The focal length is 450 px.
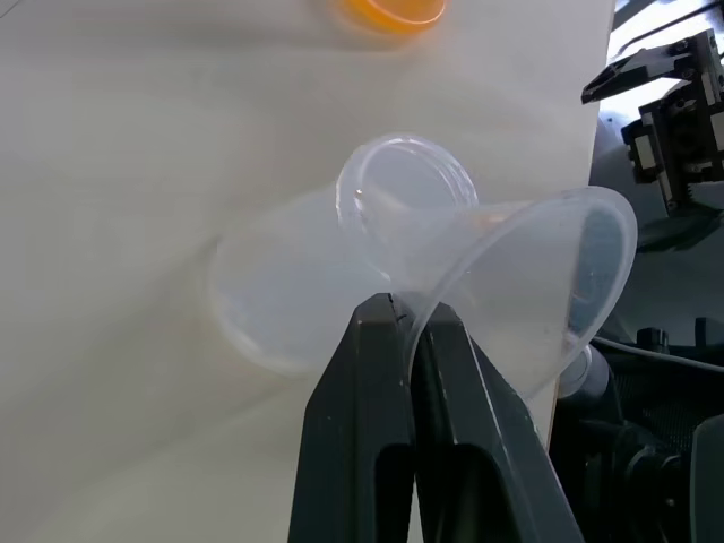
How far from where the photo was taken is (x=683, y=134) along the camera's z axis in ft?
0.813

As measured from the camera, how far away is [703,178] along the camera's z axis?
0.245 meters

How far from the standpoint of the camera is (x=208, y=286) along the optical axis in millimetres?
203

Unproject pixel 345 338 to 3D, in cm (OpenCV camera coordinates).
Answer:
(-0.3, 1.1, 7.3)

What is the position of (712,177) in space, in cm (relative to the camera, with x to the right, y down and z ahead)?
(19.2, -5.3, 24.1)

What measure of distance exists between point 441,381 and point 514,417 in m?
0.011

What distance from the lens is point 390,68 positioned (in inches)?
11.03

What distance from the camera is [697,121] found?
0.782 ft

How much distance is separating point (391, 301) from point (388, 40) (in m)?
0.254

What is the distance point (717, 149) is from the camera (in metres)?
0.235

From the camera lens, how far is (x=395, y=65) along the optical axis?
282 millimetres

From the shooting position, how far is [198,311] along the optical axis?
0.656 ft

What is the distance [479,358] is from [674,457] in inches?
16.33

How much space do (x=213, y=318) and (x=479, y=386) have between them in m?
0.160

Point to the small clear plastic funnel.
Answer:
[533, 283]
